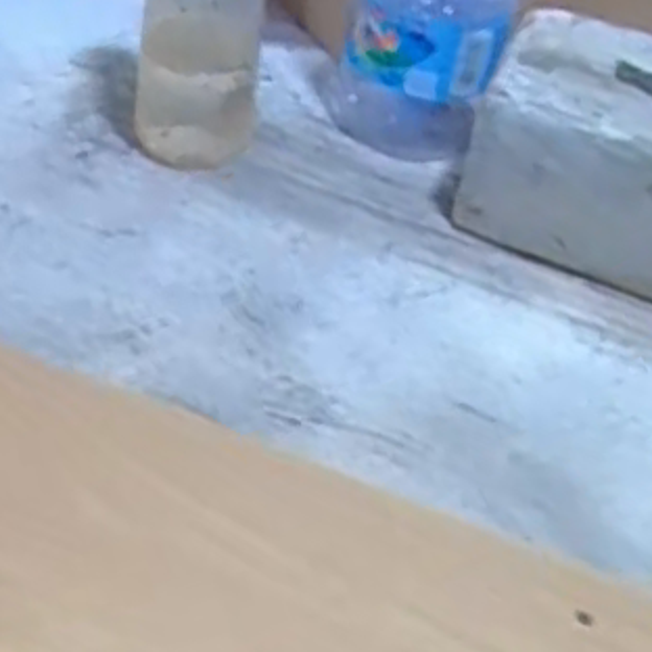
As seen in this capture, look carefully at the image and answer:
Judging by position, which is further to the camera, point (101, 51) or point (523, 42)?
point (101, 51)

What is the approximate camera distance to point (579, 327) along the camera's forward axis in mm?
672

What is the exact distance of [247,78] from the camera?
2.306ft

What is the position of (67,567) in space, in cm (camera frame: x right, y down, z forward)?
(-9.5, 8.8, 43.5)

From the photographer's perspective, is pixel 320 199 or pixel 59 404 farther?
pixel 320 199

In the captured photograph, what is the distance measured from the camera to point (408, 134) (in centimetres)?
77.0

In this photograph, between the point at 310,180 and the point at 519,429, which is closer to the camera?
the point at 519,429

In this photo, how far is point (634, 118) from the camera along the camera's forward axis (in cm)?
65.5

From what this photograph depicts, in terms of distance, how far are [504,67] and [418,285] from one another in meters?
0.135

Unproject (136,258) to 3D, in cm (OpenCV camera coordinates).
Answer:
(-10.7, -3.9, 66.1)

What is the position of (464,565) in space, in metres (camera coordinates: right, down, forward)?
(0.051, 0.088, 0.462)

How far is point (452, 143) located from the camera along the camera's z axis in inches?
30.02

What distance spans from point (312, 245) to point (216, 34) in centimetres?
13.7

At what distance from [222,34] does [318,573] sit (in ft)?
1.166

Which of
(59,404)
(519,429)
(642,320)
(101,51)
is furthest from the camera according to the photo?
(101,51)

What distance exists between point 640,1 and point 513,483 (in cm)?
48.6

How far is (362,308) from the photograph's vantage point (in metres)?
0.661

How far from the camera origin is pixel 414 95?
740 mm

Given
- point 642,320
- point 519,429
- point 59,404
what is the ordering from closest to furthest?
point 59,404 → point 519,429 → point 642,320

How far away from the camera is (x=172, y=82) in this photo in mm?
701

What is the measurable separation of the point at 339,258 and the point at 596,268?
14.6 centimetres

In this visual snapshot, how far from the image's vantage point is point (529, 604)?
453 mm

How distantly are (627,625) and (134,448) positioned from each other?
196 millimetres
